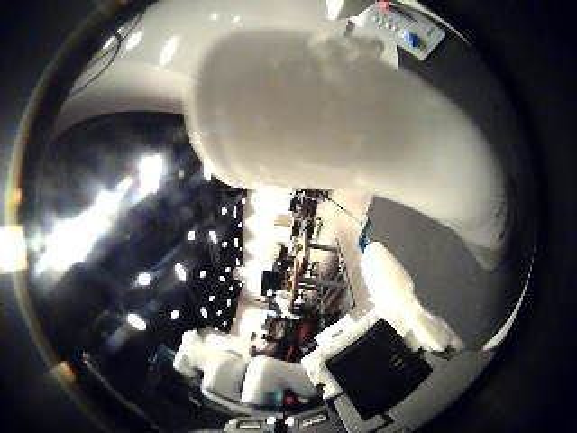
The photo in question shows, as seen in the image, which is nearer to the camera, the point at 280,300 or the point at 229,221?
the point at 280,300

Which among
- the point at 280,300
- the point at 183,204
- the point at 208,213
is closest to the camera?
the point at 280,300

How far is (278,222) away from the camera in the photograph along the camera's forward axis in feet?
18.798

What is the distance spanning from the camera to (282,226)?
18.635 feet

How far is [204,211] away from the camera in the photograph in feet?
12.557

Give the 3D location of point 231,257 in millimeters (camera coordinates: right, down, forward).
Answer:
(-2609, 2031, 5988)

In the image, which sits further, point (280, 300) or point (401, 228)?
point (280, 300)

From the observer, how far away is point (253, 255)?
257.44 inches

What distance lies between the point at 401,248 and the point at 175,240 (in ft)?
13.607

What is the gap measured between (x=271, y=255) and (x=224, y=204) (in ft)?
10.035

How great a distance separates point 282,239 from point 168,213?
4.503 meters

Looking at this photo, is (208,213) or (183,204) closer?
(183,204)

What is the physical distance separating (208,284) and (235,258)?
2.001 m

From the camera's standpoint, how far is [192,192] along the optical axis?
3174 millimetres

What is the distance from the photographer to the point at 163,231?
2477 mm

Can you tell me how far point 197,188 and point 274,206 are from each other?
3246 mm

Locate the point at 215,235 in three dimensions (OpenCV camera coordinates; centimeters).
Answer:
(-258.2, 78.0, 454.7)

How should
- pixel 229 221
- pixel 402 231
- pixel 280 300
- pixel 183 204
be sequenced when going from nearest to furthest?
pixel 402 231
pixel 280 300
pixel 183 204
pixel 229 221

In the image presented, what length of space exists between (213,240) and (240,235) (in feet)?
6.504

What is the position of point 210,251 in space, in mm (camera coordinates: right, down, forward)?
(-2770, 1360, 4414)

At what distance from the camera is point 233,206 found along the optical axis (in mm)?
5412

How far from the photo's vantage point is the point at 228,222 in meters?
5.283

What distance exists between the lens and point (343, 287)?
1678mm
